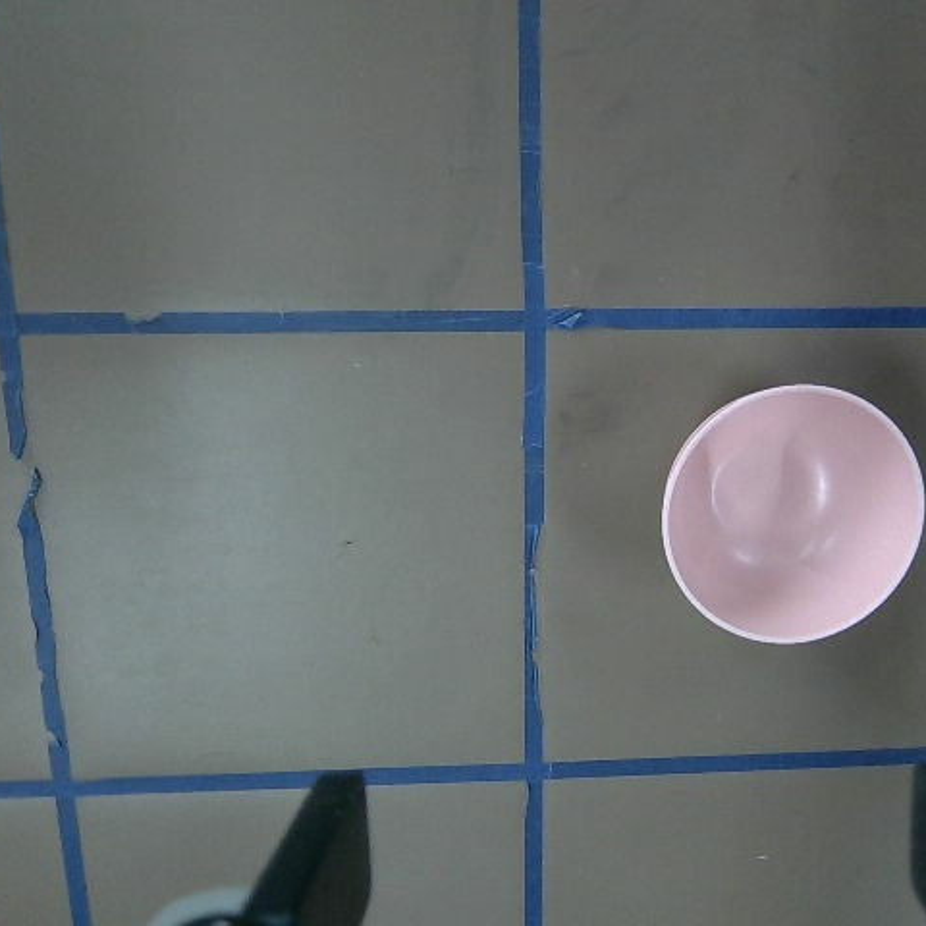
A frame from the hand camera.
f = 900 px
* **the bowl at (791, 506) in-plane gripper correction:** right by 9.8 centimeters, then up by 0.7 centimeters
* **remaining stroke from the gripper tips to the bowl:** 29.4 centimeters
